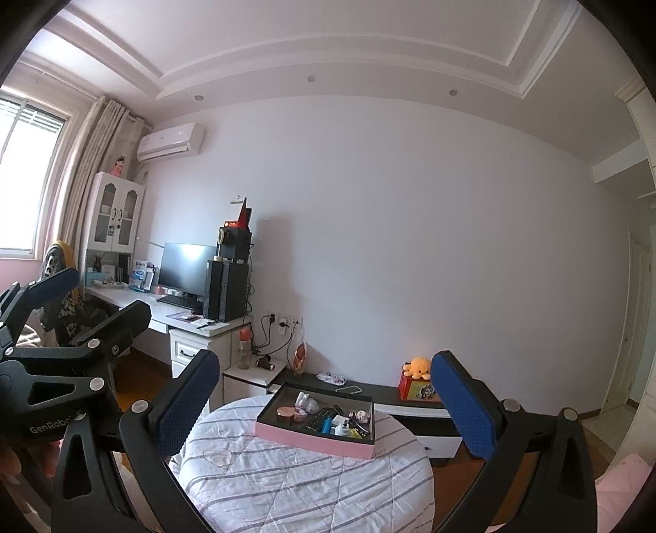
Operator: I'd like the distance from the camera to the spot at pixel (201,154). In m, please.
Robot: approx. 1.876 m
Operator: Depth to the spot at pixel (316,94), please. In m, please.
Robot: approx. 1.685 m
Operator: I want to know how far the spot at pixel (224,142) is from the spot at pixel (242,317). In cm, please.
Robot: approx. 150.2 cm
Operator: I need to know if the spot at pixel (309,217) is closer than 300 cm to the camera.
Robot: yes
